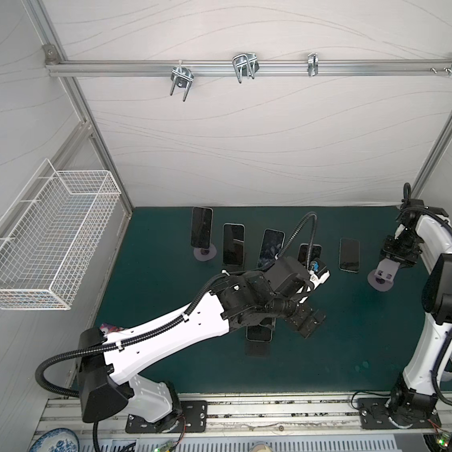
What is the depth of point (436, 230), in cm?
66.1
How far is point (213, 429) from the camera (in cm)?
74.1
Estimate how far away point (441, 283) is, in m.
0.561
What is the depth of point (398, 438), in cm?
72.6
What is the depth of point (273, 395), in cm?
79.6
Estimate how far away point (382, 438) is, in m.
0.729
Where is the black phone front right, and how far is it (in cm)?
(349, 261), 106.5 cm
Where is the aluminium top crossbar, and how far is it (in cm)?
(58, 66), 79.1 cm
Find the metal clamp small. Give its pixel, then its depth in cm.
(313, 65), 80.6 cm
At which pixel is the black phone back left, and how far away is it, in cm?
(200, 238), 102.3 cm
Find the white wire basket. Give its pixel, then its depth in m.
(36, 260), 0.687 m
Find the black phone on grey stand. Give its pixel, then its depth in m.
(273, 237), 0.974 m
